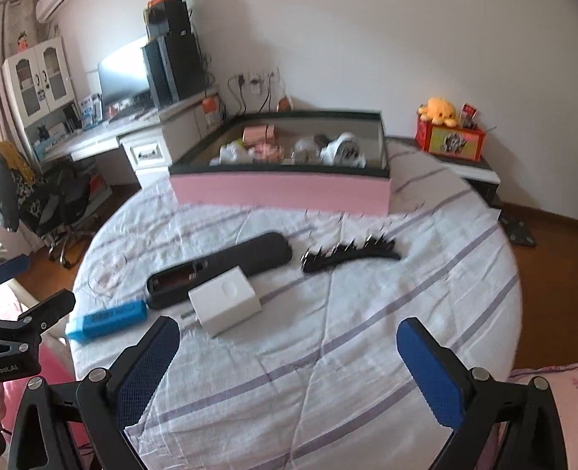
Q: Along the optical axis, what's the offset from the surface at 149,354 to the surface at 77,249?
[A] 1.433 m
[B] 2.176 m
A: A
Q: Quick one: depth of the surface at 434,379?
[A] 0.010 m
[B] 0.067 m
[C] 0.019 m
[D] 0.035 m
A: B
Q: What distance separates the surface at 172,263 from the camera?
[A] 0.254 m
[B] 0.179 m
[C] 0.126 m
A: A
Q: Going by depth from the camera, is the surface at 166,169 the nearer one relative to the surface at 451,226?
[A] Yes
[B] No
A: B
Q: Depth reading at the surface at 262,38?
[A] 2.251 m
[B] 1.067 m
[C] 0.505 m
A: B
